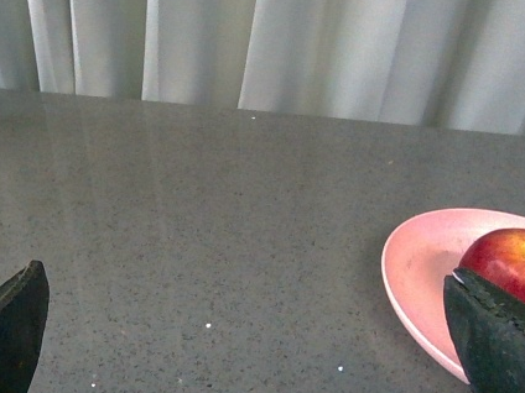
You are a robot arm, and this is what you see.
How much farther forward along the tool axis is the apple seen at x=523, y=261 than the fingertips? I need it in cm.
20.5 cm forward.
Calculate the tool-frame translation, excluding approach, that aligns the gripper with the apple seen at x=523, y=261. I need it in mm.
Move the gripper 233 mm right and 164 mm down.
